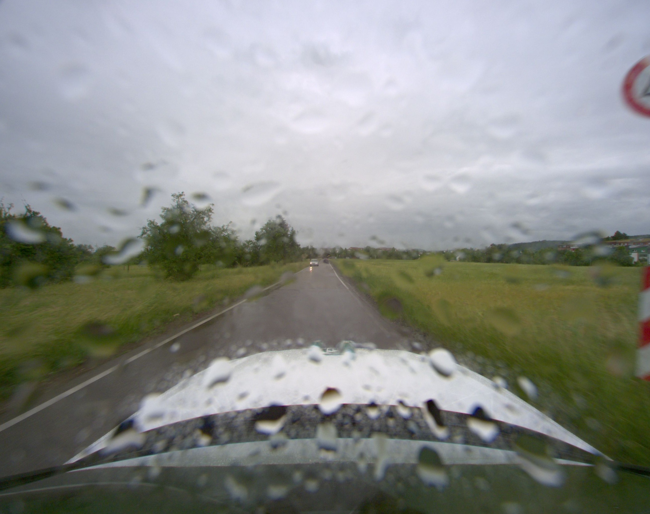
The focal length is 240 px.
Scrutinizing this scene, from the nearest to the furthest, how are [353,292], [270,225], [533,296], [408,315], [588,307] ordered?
1. [588,307]
2. [408,315]
3. [533,296]
4. [353,292]
5. [270,225]

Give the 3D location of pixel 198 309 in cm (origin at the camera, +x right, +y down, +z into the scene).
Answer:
(-405, 164, 750)

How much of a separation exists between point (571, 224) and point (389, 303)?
5438 millimetres

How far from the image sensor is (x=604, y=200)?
231 centimetres

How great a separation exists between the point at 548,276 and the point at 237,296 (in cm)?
1698

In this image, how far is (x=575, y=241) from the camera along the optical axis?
93.7 inches

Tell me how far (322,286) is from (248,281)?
153 inches

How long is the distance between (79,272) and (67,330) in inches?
701

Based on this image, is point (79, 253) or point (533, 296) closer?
point (533, 296)

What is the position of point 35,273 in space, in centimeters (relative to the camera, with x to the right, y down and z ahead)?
(-1681, 104, 1391)

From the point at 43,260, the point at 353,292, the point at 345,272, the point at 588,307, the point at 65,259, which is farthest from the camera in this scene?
the point at 345,272

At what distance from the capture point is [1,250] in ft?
41.1

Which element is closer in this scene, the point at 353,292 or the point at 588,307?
the point at 588,307

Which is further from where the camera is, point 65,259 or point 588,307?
point 65,259

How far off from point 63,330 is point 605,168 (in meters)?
7.62

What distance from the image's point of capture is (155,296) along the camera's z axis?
7.40 m

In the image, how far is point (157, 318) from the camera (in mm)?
5860

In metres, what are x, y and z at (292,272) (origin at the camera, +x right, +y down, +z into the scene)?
(-4.17, 1.85, 27.59)

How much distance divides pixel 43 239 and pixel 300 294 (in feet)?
52.6

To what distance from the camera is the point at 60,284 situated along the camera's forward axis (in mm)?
13305

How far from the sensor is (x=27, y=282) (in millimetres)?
13788

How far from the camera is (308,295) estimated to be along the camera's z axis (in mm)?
10532

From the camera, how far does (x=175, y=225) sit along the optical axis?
14.6 meters
